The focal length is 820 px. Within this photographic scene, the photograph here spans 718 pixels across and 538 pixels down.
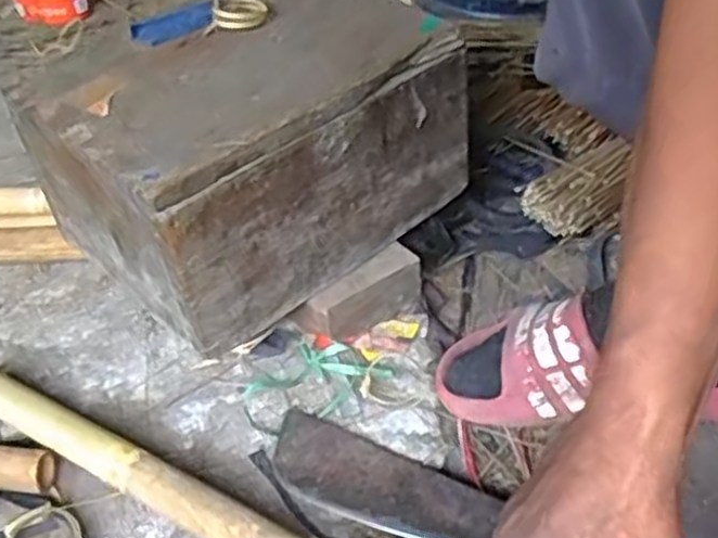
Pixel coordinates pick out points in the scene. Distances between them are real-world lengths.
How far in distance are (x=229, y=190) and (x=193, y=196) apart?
0.093 feet

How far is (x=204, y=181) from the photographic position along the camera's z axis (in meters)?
0.54

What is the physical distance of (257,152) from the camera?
0.56 metres

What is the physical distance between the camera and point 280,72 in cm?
61.6

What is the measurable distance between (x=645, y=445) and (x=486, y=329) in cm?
36.6

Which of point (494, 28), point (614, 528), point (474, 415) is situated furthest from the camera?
point (494, 28)

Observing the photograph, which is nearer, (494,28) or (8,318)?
(8,318)

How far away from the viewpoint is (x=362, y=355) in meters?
0.69

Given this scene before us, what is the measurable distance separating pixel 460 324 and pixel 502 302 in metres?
0.05

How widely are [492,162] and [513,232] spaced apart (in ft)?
0.31

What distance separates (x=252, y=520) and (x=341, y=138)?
0.28m

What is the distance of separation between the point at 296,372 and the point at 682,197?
0.40 metres

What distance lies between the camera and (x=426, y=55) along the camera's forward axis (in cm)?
64.0

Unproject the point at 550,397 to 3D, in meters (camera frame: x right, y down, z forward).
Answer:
(0.145, 0.097, 0.612)

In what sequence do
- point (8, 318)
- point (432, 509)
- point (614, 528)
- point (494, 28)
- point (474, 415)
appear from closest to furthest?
point (614, 528) → point (432, 509) → point (474, 415) → point (8, 318) → point (494, 28)

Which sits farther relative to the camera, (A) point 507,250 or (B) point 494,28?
(B) point 494,28

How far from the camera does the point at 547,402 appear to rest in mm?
615

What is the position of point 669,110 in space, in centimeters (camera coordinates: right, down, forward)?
(13.2, -6.7, 34.4)

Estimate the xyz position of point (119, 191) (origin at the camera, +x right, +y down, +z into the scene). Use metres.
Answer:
(-0.157, -0.051, 0.544)

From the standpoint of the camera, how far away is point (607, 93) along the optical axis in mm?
562

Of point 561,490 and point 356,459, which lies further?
point 356,459

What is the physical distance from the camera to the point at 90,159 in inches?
22.04

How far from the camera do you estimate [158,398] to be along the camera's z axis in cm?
66.3
